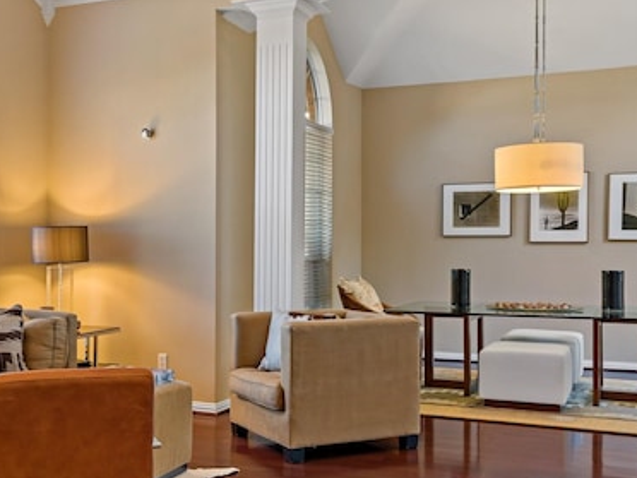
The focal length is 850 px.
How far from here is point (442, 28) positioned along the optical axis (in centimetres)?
813

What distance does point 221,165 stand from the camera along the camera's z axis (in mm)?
5983

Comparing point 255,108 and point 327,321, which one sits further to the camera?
point 255,108

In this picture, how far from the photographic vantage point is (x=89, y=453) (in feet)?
8.26

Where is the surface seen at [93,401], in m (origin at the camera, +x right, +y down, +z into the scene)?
(-0.68, 0.49, 2.50)

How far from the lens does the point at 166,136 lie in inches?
239

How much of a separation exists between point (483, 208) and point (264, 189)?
3.30 m

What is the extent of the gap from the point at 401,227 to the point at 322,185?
3.96ft

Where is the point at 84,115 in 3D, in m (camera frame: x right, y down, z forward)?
(-1.78, -0.94, 6.33)

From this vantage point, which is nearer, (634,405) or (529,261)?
(634,405)

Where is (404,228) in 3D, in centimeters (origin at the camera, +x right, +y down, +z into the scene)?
(88, -10, 881)

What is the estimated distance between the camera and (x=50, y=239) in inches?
223

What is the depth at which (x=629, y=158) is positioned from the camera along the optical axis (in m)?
8.10

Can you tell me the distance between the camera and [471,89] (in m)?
8.57

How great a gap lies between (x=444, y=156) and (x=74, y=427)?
262 inches

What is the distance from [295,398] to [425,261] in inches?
164

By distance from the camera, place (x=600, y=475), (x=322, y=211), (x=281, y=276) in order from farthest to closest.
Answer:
(x=322, y=211), (x=281, y=276), (x=600, y=475)

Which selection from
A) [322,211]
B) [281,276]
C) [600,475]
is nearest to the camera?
[600,475]

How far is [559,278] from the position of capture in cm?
829

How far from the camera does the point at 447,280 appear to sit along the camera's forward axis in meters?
8.66

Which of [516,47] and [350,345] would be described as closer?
[350,345]

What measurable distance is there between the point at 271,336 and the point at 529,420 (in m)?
1.88

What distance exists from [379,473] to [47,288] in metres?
3.07
